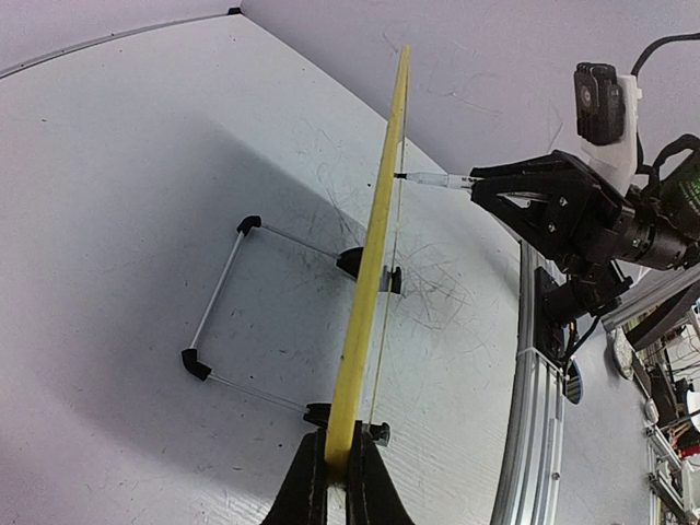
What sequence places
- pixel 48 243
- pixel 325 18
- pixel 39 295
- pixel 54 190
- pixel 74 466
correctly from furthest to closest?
pixel 325 18 > pixel 54 190 > pixel 48 243 > pixel 39 295 > pixel 74 466

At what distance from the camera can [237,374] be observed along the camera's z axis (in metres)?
0.26

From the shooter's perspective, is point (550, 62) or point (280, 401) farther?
point (550, 62)

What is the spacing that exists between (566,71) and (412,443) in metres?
0.60

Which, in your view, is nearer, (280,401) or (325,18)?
(280,401)

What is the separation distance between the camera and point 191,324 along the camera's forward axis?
0.27 meters

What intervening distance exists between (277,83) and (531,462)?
61.9 cm

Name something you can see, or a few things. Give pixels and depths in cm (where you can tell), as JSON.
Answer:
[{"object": "marker", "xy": [438, 181]}, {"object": "wire stand", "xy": [224, 279]}, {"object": "board", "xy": [375, 252], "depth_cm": 11.2}]

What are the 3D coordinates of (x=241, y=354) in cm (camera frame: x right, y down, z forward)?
(-7.7, 7.6, 27.4)

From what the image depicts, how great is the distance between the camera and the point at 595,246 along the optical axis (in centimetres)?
21.0

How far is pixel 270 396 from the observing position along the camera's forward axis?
0.27 metres

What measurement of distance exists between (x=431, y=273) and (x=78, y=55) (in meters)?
0.54

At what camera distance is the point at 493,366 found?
1.400ft

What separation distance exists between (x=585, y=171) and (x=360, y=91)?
0.49 metres

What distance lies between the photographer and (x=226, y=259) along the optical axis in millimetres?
314

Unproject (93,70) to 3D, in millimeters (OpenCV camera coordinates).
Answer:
(-297, -223, 341)

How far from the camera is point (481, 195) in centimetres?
24.4

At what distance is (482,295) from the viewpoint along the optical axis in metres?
0.50
